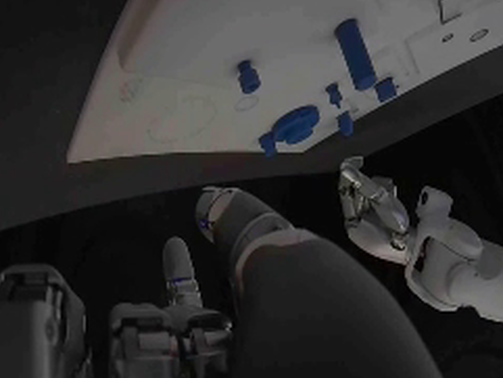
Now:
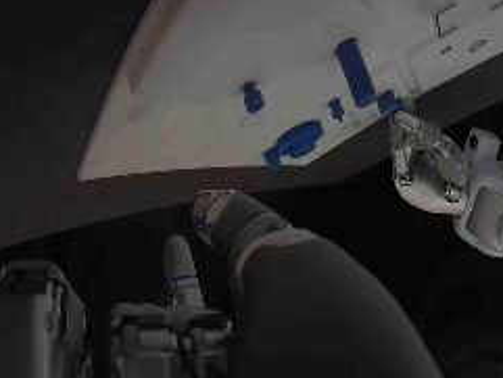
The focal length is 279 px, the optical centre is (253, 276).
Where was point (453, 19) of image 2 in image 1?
[456, 6]
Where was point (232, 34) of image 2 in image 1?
[228, 8]
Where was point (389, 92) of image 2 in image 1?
[388, 80]
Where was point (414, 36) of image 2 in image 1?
[416, 21]
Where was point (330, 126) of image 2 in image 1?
[328, 112]
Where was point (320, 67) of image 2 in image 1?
[319, 49]
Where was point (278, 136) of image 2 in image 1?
[274, 121]
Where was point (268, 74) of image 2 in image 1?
[264, 54]
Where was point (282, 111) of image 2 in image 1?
[279, 95]
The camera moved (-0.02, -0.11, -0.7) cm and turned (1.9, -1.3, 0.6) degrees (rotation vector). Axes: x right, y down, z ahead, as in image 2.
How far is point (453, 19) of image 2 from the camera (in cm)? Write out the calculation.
In image 1: (456, 6)
Lens distortion: too large to triangulate
Depth by eye ≈ 14.3 cm
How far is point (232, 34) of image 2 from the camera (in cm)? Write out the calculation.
In image 1: (228, 8)
Lens distortion: too large to triangulate
Depth by eye ≈ 12.4 cm
